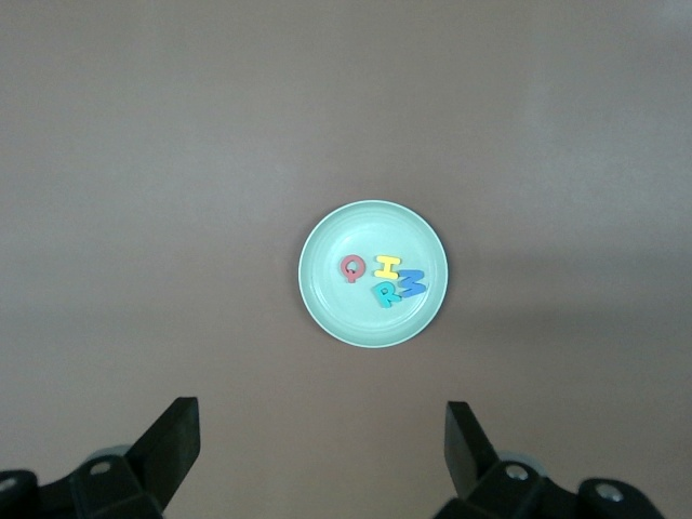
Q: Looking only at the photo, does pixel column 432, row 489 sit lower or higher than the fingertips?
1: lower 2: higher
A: 1: lower
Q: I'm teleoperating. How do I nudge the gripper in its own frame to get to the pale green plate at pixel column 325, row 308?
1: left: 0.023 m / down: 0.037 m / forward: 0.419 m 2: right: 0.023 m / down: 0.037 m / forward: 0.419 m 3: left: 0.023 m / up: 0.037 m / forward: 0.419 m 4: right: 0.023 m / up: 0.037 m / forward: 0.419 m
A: 1: left: 0.023 m / down: 0.037 m / forward: 0.419 m
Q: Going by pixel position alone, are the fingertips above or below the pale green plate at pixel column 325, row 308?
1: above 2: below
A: 2: below
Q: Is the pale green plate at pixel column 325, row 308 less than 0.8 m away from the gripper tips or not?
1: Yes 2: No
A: 1: Yes
